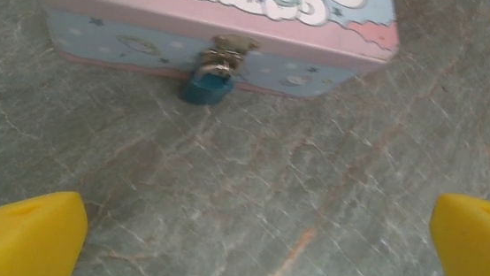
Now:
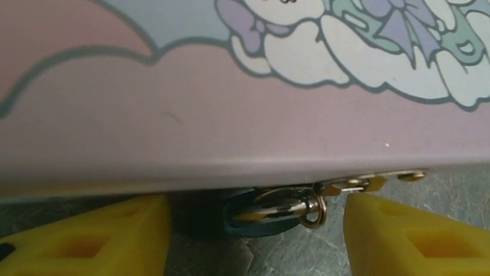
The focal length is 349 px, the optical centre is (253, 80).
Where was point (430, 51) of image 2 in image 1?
out of view
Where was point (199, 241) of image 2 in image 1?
[183, 98]
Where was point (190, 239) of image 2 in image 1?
[179, 96]
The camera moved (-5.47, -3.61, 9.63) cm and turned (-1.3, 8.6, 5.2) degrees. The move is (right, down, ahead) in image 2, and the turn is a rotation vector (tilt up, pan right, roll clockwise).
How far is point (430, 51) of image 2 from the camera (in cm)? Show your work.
In image 1: out of view, so can't triangulate
Depth ≈ 6.0 cm
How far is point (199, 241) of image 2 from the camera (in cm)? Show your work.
In image 1: (183, 98)
Lens distortion: small
Without the rotation = (183, 98) rotated by (1.3, -8.6, -5.2) degrees = (128, 100)
Shift in y = 100 - 241 = -141 px
Pixels from centre = 100 - 80 = 20 px
Depth = (focal length * move down - pixels from centre * move ahead) / shift = (349 * (-3.61) - 20 * 9.63) / (-141) = (-1259.89 - 192.6) / (-141) = -1452.49 / (-141) = 10.3 cm
